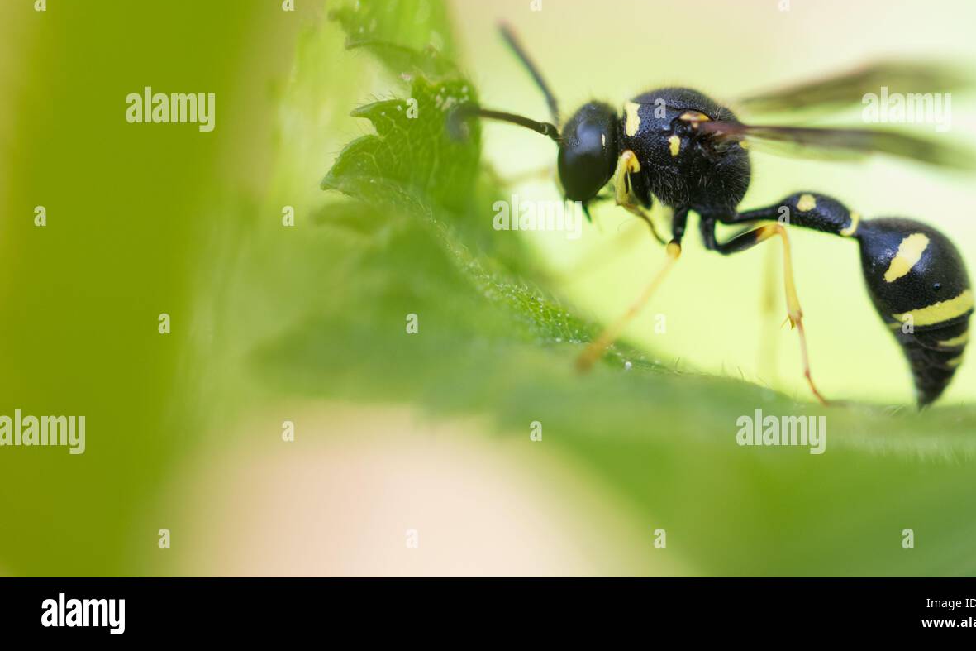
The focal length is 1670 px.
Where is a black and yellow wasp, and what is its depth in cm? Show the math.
Location: (716, 185)
Opposite edges: (462, 107), (969, 280)
Size in pixels = √((969 − 462)² + (280 − 107)²) = 536 px
Physical size ≈ 1.2 cm
Depth = focal length × physical size / size in pixels = 1670 × 1.2 / 536 = 3.7 cm
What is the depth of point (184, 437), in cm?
3.1
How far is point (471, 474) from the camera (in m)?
0.039
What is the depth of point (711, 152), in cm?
4.0
